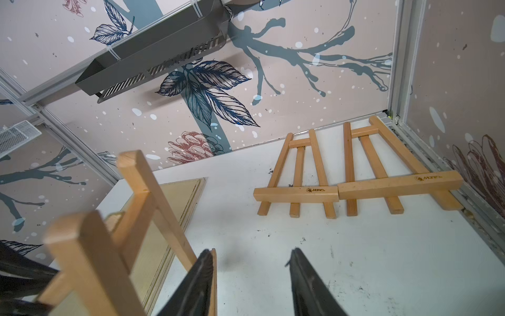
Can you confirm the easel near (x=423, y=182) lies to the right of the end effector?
yep
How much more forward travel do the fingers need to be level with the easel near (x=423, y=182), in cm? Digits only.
20.2
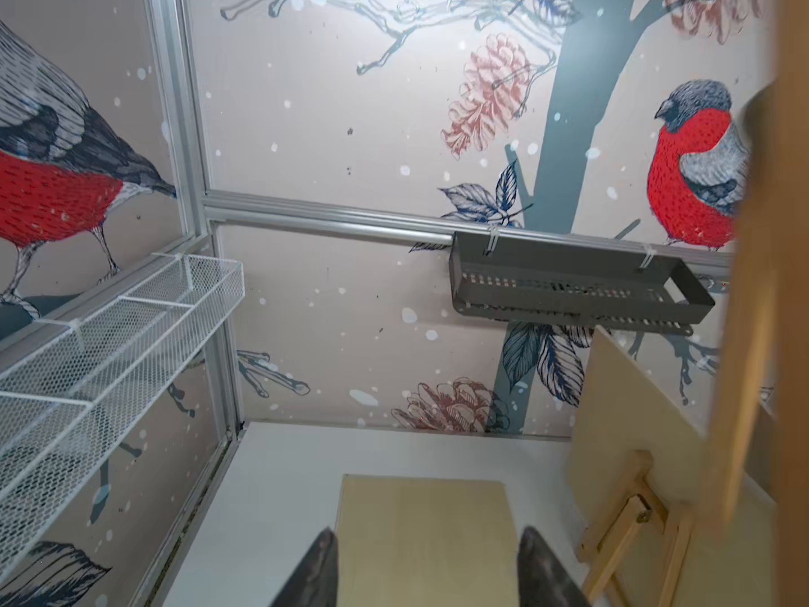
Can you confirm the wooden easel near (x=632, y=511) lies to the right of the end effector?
yep
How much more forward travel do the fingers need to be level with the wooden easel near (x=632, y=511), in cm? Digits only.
23.7
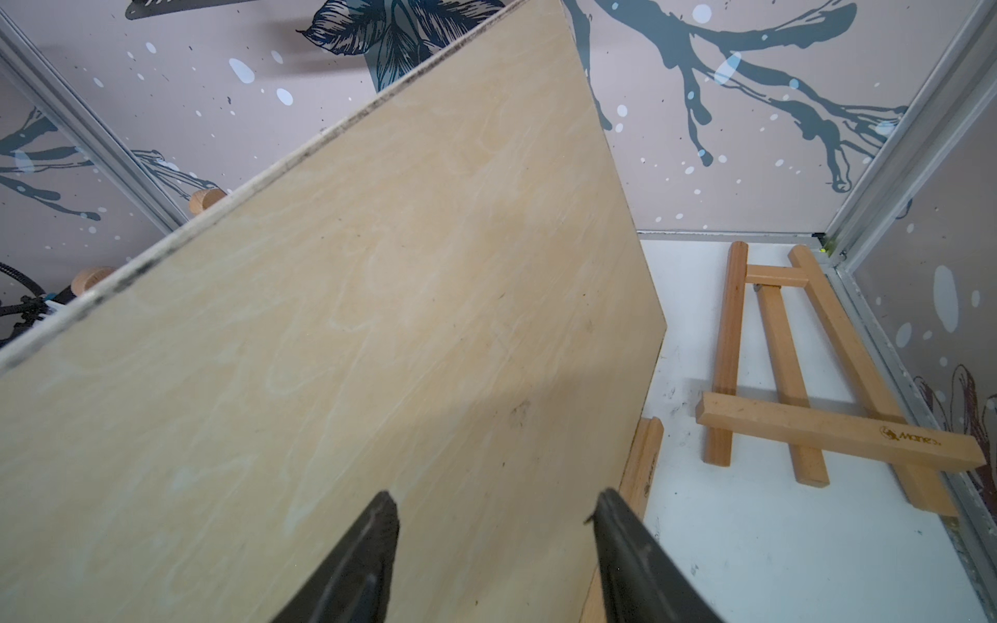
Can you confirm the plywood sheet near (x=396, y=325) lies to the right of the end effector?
nope
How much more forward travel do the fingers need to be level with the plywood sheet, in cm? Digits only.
5.5
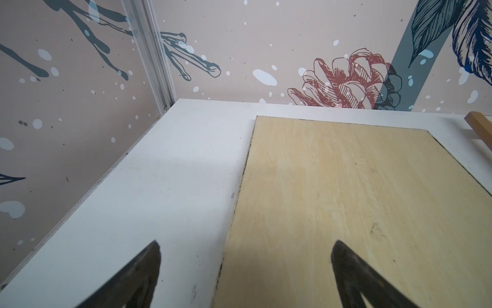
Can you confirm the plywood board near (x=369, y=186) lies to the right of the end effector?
yep
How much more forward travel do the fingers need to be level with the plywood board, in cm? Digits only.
11.2
